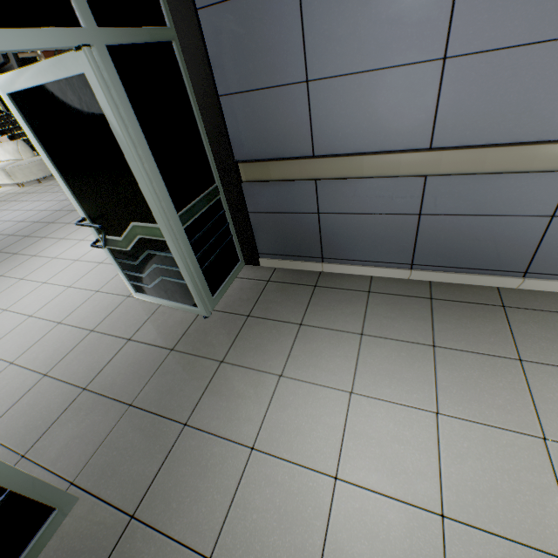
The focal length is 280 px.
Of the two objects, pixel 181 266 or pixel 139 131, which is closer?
pixel 139 131

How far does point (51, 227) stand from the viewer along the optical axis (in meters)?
5.20

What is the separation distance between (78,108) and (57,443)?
2184 mm

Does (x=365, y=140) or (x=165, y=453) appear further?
(x=365, y=140)

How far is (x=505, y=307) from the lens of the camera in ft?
7.09

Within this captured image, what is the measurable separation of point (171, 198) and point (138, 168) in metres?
0.35

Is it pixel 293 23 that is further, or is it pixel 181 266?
pixel 181 266

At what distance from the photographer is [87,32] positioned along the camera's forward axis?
1422 millimetres

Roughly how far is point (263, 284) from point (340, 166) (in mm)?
1339

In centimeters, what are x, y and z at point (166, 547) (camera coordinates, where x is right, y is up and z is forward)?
(-56, -134, 139)

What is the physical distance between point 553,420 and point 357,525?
1.21 metres

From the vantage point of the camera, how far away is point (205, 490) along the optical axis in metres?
1.55

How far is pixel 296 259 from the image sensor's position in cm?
292

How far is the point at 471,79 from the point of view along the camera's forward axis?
1610 millimetres

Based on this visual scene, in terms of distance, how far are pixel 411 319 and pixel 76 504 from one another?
8.20ft

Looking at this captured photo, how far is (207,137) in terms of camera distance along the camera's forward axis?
2363 millimetres

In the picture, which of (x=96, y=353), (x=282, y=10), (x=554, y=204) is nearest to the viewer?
(x=282, y=10)

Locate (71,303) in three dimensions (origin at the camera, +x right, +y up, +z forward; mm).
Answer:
(-2364, -282, 3172)

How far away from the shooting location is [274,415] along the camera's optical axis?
1809mm

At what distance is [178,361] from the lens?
228cm

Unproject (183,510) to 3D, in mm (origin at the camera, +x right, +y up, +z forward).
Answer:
(-511, -1240, 1494)

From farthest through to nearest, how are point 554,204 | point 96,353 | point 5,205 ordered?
point 5,205 > point 96,353 > point 554,204

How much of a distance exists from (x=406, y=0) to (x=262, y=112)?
3.41ft
